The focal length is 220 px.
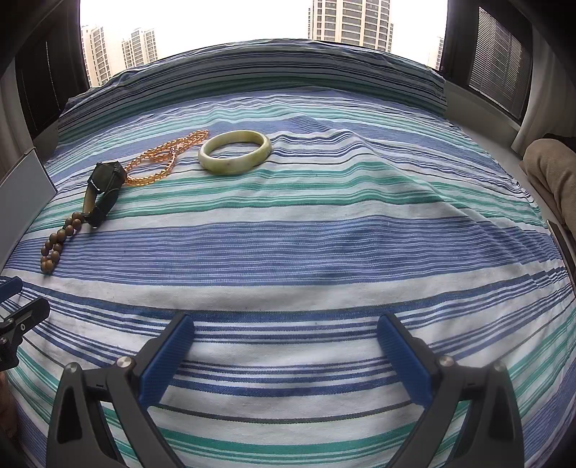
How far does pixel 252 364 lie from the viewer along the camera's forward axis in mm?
100

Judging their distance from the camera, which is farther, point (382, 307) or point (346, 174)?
point (346, 174)

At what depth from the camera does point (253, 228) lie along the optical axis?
0.15m

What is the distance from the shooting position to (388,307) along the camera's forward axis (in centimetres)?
11.7

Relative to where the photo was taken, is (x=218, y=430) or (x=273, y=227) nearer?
(x=218, y=430)

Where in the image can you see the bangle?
(234, 151)

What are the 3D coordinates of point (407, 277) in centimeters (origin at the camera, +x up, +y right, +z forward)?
(-1.9, 8.0, 12.8)

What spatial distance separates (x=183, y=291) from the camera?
0.403 ft

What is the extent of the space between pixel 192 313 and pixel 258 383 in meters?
0.05

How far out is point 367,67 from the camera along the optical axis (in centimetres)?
36.6

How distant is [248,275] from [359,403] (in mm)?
95

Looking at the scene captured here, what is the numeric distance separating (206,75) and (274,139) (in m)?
0.35

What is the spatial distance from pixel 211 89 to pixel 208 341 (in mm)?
533

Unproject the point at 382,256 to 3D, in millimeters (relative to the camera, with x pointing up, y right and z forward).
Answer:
(-6, 65, 138)

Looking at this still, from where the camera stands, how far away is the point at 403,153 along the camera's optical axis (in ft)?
0.75

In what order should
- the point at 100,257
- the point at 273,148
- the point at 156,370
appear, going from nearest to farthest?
the point at 156,370 < the point at 100,257 < the point at 273,148

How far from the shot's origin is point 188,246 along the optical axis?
14.4cm

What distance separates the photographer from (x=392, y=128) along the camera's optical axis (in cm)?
28.1
